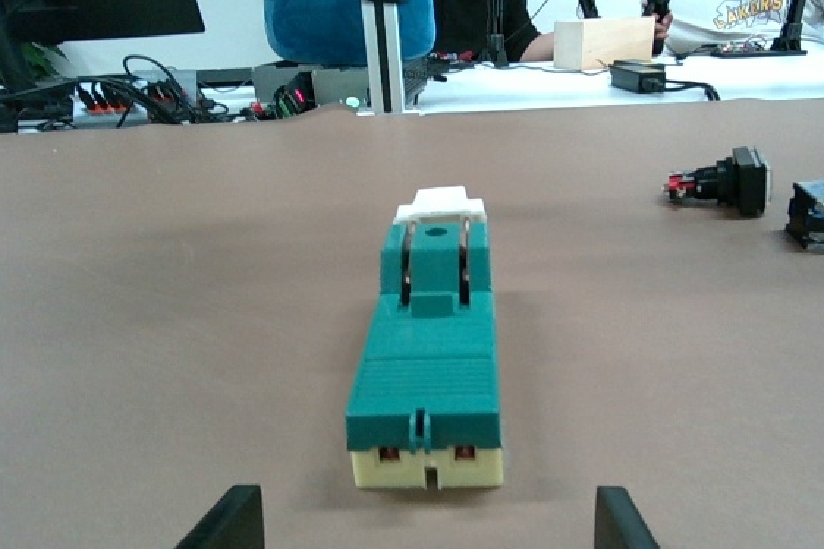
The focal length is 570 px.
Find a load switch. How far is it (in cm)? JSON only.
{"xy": [427, 362], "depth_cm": 17.4}
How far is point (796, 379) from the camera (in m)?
0.21
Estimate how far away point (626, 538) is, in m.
0.12
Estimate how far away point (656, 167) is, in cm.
46.5
